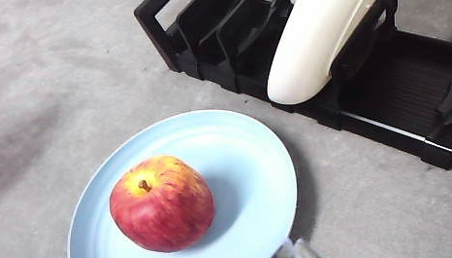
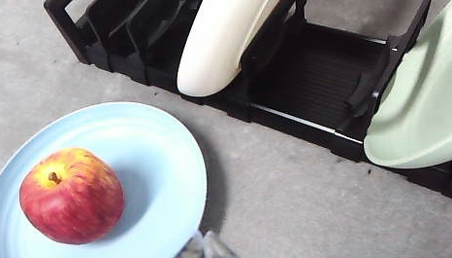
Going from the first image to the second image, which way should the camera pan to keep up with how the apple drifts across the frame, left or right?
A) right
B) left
B
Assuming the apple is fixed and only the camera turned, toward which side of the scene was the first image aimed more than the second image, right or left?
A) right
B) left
B
